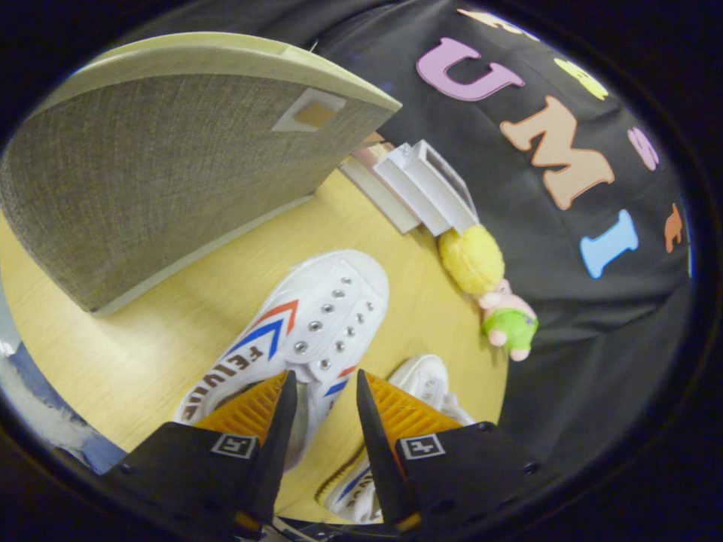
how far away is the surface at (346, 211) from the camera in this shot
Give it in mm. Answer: approx. 340 millimetres
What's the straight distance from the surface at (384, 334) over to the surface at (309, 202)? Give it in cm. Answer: approx. 20.6 centimetres
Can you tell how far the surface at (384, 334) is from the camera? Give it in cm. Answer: approx. 28.3 centimetres
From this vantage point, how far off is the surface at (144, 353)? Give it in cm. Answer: approx. 11.0 centimetres
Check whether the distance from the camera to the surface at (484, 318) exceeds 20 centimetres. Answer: yes
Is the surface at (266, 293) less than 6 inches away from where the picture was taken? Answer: no
